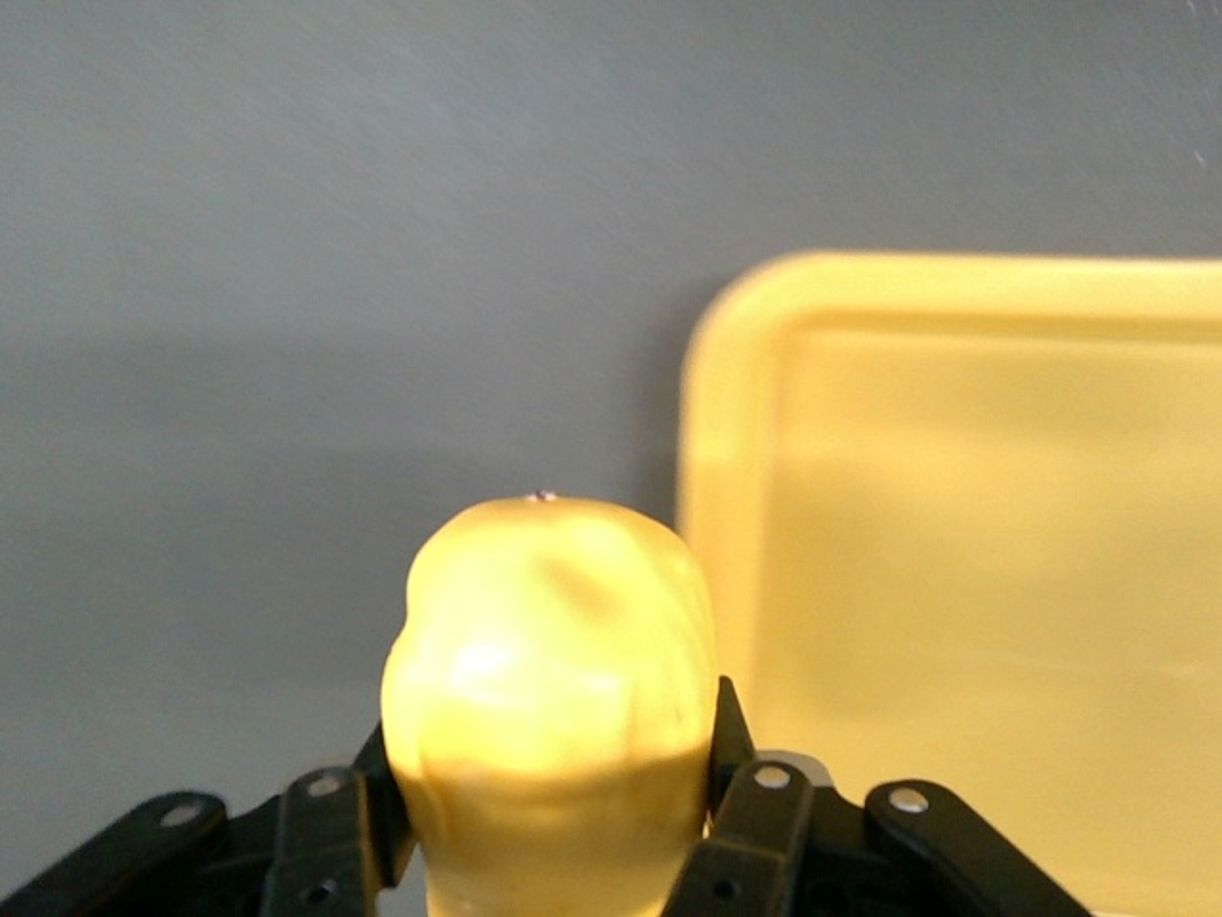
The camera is 24 cm above the tabletop.
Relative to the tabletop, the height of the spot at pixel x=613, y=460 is 0 cm.
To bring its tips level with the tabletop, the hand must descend 10 cm.
